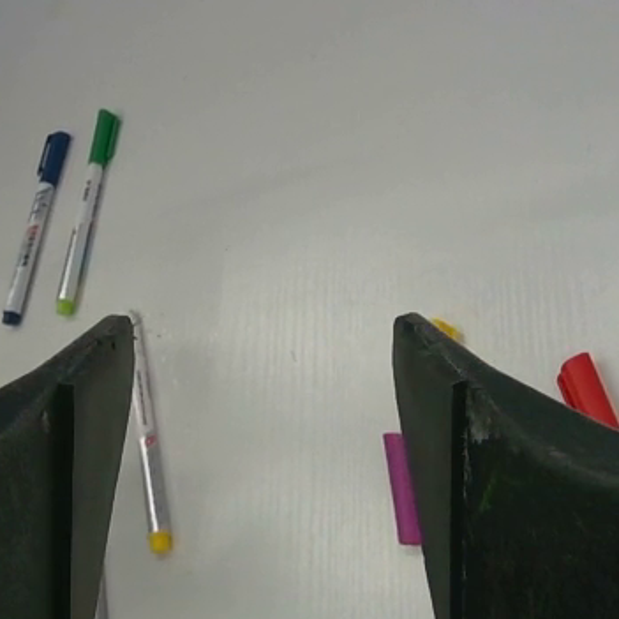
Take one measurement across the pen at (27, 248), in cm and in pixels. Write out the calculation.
Actual size ~ 13.7 cm
Opposite edges: (7, 323), (60, 133)
Size in the image = sqrt((60 - 7)**2 + (323 - 133)**2) = 197 px
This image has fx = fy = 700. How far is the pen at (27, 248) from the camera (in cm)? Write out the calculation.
Depth = focal length * actual size / size in the image = 700 * 13.7 / 197 = 48.7 cm
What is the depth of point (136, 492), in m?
0.338
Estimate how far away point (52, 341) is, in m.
0.415
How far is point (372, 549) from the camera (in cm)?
26.8
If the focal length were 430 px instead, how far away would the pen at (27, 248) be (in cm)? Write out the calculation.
Depth = focal length * actual size / size in the image = 430 * 13.7 / 197 = 29.9 cm
